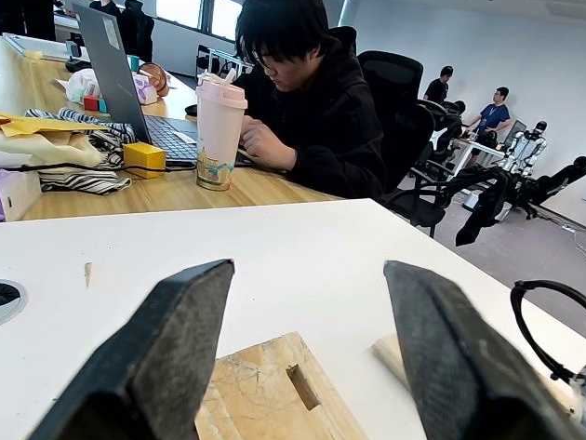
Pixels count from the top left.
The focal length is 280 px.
Prompt: Depth of the spot at (116, 271) from the viewer? Use cm. Tell me briefly.
Response: 30.3 cm or so.

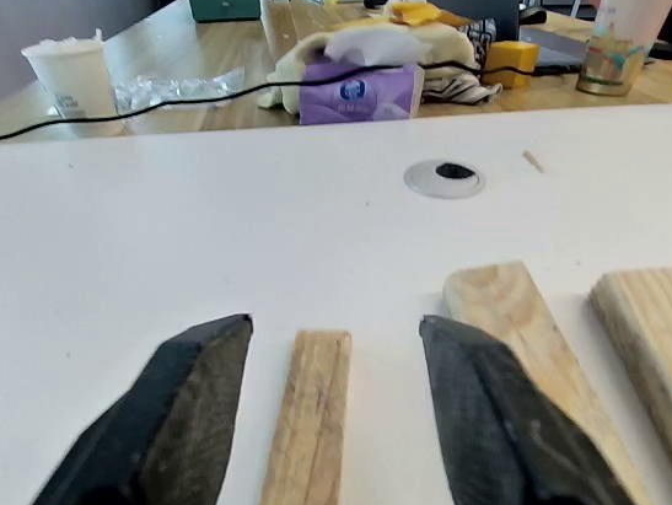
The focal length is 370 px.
Prompt: Depth of the spot at (14, 460) from the viewer? Use cm. Tell me briefly.
Response: 13.5 cm or so.

